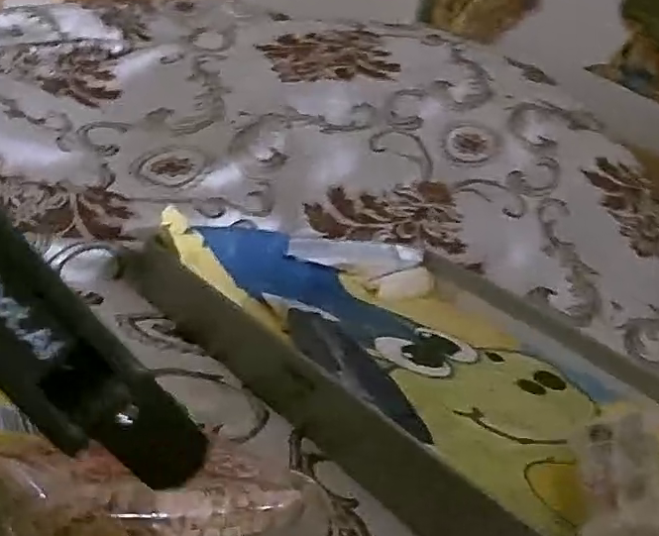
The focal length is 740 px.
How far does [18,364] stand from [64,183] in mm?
461

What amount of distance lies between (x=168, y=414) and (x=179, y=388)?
174mm

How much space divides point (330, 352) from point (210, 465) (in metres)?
0.17

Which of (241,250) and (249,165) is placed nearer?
(241,250)

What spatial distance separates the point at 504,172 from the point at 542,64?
533 mm

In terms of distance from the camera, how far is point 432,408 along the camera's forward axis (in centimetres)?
38.4

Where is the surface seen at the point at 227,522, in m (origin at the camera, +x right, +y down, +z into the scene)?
(-0.030, 0.074, 0.207)

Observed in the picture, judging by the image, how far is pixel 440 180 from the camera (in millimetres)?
708

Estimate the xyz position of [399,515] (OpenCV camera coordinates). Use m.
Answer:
(0.028, 0.094, 0.273)

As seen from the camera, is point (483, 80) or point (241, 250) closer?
point (241, 250)

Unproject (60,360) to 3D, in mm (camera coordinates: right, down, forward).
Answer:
(-45, 15, 118)

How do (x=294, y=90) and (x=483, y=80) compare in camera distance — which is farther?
(x=483, y=80)

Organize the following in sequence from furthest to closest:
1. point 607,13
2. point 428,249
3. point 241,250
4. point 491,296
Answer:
point 607,13, point 428,249, point 491,296, point 241,250

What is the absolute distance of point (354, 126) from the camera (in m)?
0.73

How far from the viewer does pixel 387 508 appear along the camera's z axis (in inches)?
11.01

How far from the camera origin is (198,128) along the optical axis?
0.69m

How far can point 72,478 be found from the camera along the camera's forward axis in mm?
199

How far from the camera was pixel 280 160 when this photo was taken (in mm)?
674

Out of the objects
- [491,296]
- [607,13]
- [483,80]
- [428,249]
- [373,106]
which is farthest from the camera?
[607,13]

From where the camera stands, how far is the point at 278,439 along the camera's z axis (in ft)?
1.00

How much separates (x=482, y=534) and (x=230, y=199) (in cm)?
43.5

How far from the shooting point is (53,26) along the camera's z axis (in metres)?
0.79

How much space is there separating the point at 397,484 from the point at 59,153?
0.42 metres
